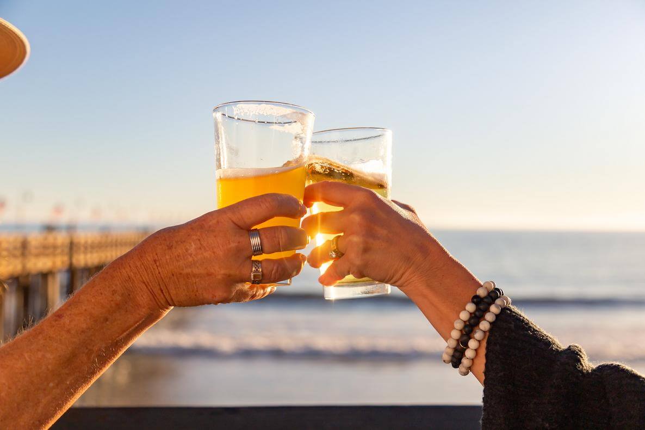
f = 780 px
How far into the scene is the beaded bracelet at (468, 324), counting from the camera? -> Approx. 23.7 in
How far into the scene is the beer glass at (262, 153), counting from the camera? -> Approx. 25.6 in
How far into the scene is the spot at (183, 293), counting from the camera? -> Approx. 23.9 in
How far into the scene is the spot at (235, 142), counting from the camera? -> Approx. 25.7 in
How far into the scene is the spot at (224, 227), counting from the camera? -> Approx. 23.3 in
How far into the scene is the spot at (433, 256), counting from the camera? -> Approx. 24.2 in
